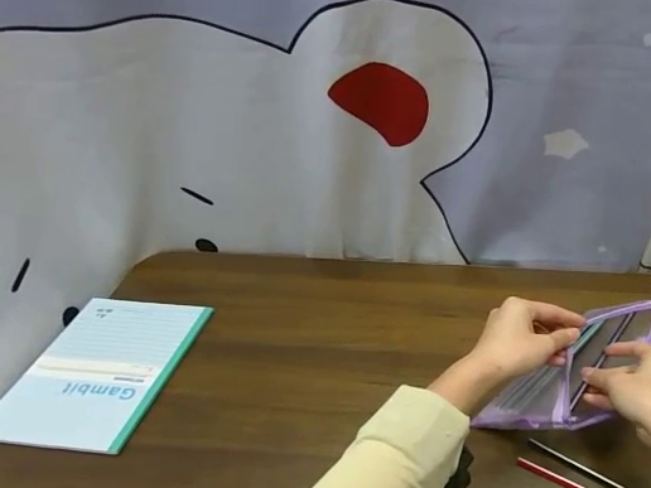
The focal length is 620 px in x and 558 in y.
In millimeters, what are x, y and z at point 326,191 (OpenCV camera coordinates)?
(3, -68, 768)

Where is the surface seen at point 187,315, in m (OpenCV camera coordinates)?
(-0.153, 0.092, 0.753)

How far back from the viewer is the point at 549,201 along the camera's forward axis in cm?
68.4

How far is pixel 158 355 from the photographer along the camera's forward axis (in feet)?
2.313

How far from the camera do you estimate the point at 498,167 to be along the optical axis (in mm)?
680

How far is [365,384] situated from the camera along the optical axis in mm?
622

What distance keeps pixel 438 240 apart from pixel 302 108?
0.228 metres

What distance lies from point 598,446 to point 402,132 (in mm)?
408

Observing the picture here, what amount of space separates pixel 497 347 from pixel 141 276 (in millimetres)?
536

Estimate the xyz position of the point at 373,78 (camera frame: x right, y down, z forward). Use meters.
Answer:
(0.050, -0.180, 0.642)

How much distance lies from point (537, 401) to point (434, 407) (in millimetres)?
196

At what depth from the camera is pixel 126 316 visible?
76.5 centimetres

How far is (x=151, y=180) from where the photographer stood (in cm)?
80.8

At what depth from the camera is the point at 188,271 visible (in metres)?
0.848

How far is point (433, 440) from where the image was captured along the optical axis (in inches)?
15.17

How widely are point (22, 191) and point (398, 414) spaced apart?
19.80 inches

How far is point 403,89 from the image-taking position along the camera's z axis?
64.6 cm
